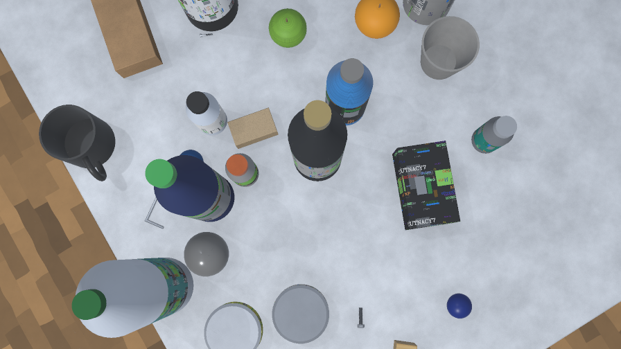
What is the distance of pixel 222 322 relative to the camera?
861 millimetres

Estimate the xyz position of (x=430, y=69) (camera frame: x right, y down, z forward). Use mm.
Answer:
(183, -160, 889)

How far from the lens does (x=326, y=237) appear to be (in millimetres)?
910

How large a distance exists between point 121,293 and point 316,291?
1.044ft

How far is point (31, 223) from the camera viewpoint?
170.2 centimetres

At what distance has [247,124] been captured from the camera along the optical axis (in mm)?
904

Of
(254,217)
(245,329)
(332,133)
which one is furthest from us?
(254,217)

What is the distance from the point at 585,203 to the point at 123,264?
0.690m

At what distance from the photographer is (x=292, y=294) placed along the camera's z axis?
34.05 inches

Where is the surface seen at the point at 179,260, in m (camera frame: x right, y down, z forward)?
(-0.204, 0.133, 0.908)

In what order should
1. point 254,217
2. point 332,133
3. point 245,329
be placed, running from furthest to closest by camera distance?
1. point 254,217
2. point 245,329
3. point 332,133

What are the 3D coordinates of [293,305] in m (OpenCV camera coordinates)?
(-0.025, 0.194, 0.863)

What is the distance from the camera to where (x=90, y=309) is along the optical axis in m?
0.594

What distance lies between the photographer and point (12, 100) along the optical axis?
5.743ft

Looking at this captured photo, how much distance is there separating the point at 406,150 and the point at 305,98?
0.616ft

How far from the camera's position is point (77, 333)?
5.448 ft

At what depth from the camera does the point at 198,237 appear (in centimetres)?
85.9

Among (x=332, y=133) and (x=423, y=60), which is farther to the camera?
(x=423, y=60)

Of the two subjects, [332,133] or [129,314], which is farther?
[332,133]

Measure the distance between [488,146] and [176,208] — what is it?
1.529ft

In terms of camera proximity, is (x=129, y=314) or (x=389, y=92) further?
(x=389, y=92)

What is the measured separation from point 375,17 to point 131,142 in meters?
0.432

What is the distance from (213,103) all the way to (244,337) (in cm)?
34.5
